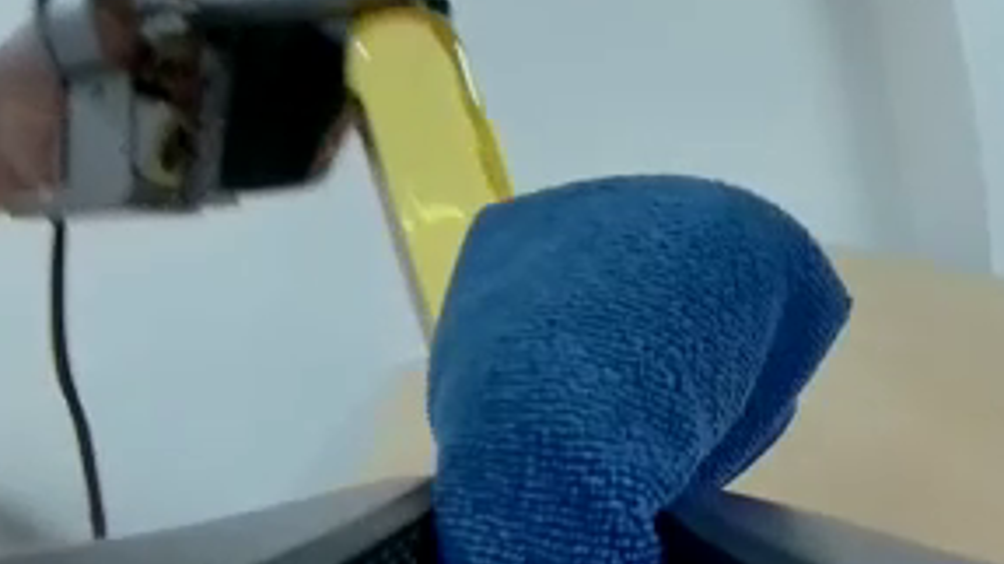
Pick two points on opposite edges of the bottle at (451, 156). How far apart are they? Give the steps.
Actual size ≈ 4.3 cm
Opposite edges: (376, 182), (499, 141)
Apparent size = √((499 − 376)² + (182 − 141)²) = 130 px
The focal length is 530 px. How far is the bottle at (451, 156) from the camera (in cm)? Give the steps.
Distance = focal length × actual size / apparent size = 530 × 4.3 / 130 = 17.5 cm
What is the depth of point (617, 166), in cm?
105.6
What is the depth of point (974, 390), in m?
0.469
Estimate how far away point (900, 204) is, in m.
1.209
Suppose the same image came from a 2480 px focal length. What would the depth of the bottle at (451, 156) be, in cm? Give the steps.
Distance = focal length × actual size / apparent size = 2480 × 4.3 / 130 = 82.0 cm
